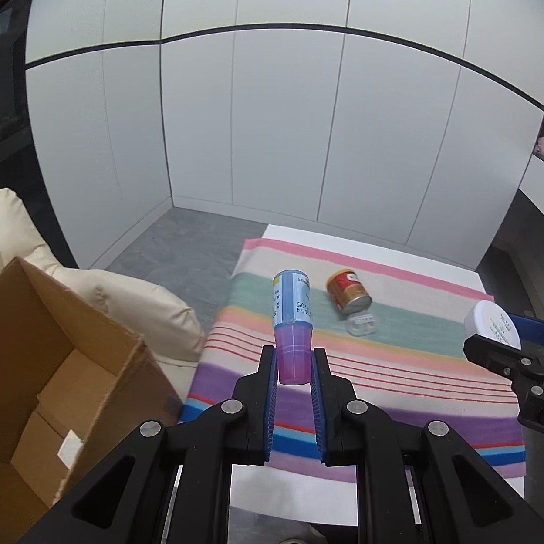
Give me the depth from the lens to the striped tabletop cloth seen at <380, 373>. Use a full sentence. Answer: The striped tabletop cloth seen at <380, 373> sits 14.5 inches from the camera.
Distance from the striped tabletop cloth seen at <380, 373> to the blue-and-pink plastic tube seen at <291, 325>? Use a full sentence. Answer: The Euclidean distance from the blue-and-pink plastic tube seen at <291, 325> to the striped tabletop cloth seen at <380, 373> measures 11.7 inches.
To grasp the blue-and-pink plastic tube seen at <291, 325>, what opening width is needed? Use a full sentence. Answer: A grasp on the blue-and-pink plastic tube seen at <291, 325> requires a jaw opening of about 0.7 inches.
